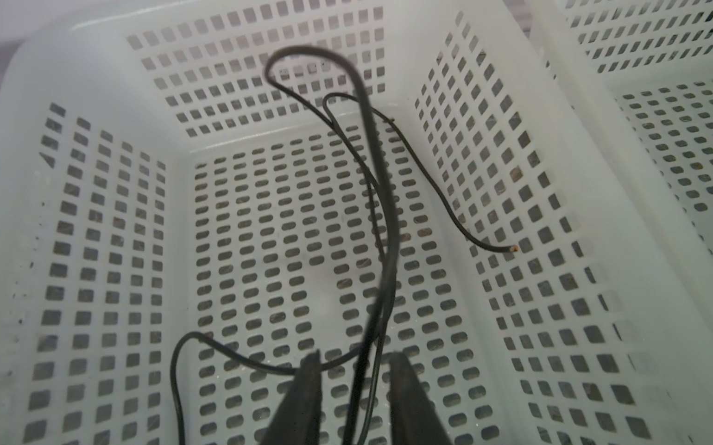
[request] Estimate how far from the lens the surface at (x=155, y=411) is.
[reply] 7.1 in.
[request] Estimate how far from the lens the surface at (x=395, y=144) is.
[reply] 9.6 in.
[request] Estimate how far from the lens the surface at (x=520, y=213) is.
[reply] 6.3 in.
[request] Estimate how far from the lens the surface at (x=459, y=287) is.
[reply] 8.2 in.
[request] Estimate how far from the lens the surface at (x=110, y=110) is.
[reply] 7.6 in.
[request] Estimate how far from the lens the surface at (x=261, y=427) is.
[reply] 2.7 in.
